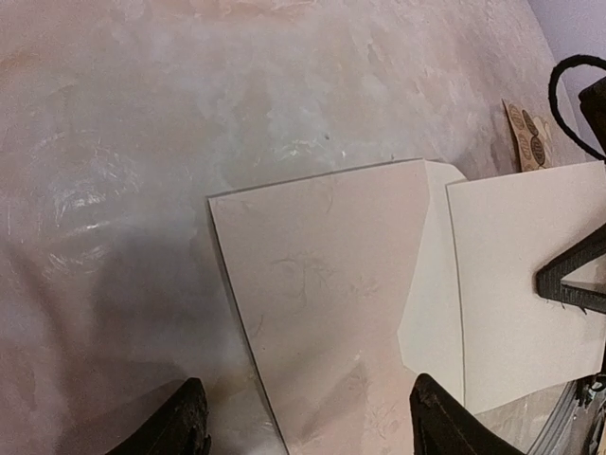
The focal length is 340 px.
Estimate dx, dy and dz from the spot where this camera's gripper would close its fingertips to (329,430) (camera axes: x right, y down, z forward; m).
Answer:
(0.009, 0.032, 0.025)

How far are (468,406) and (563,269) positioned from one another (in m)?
0.099

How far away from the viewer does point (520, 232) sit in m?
0.155

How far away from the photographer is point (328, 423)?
0.119 m

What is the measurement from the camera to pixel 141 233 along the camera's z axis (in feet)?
0.308

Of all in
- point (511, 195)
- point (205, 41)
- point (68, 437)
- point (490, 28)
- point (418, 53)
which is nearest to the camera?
point (68, 437)

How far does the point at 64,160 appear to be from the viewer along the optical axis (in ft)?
0.271

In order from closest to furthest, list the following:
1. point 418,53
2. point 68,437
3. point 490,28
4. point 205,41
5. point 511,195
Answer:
point 68,437
point 205,41
point 511,195
point 418,53
point 490,28

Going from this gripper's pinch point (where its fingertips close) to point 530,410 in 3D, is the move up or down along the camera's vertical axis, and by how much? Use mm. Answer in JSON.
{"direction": "down", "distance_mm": 118}

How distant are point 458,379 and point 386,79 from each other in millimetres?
170

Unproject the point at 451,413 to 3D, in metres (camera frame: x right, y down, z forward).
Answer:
(0.036, 0.045, 0.068)

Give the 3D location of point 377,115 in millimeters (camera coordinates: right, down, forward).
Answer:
(35, -54, 151)

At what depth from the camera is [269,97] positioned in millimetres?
122

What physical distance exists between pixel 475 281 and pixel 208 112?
0.500 feet

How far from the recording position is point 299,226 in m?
0.123

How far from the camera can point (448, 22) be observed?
21.0cm

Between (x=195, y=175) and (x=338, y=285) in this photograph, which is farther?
(x=338, y=285)

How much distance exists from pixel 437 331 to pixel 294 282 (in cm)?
8.6

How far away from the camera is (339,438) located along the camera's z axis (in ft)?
0.397

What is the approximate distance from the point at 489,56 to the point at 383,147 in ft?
0.641

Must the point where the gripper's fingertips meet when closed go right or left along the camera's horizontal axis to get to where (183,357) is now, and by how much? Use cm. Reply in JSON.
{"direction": "left", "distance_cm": 3.9}

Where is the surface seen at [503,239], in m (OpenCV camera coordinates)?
(0.107, 0.006, 0.158)

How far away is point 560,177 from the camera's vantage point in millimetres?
148

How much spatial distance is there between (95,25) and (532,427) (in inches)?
16.82

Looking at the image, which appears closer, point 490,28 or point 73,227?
point 73,227

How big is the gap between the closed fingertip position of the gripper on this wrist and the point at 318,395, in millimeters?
29
